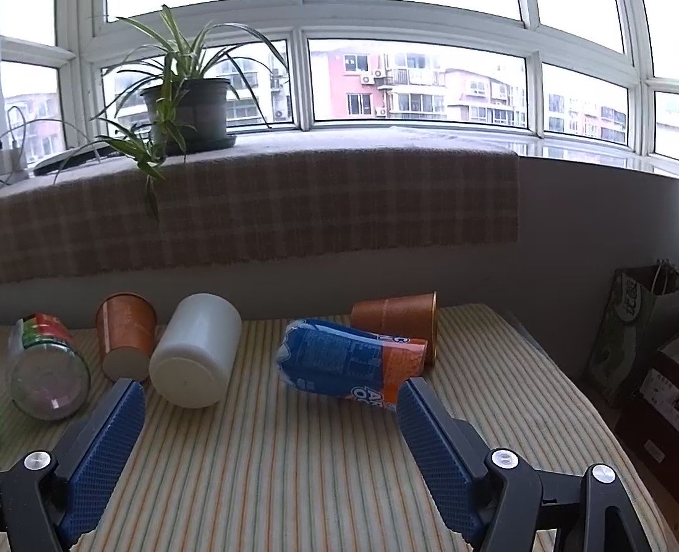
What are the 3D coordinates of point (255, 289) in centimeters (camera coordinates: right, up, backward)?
(-10.6, -1.7, -47.4)

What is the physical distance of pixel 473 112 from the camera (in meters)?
1.201

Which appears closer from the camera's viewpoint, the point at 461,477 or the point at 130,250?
the point at 461,477

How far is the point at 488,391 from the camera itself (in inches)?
12.93

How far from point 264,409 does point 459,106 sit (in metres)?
1.220

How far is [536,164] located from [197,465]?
0.540 metres

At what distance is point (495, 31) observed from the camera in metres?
1.052

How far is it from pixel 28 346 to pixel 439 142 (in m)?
0.541

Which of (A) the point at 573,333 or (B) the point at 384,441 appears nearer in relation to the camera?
(B) the point at 384,441

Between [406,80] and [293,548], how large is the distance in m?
1.257

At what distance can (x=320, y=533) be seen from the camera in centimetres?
20.2

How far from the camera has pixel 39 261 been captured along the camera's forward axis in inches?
15.89

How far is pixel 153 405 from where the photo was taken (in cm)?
29.9

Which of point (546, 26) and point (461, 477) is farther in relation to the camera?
point (546, 26)

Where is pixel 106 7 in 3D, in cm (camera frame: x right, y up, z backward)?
(-67.8, 86.1, -80.2)

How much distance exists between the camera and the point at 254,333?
42.0 cm

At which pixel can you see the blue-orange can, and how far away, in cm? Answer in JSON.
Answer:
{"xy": [353, 366], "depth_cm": 29.2}

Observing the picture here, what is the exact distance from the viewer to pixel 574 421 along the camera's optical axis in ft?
0.911
